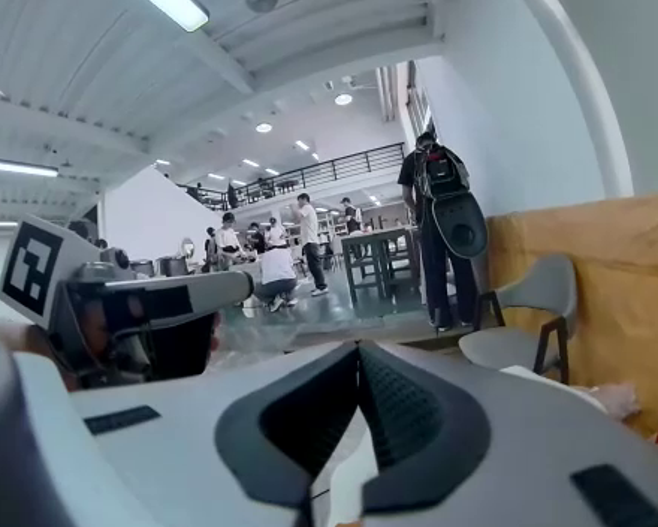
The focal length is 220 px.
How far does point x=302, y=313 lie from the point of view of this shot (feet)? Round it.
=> roughly 9 feet
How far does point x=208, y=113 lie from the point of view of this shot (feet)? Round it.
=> roughly 7 feet
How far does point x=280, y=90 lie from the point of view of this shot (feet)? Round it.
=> roughly 6 feet
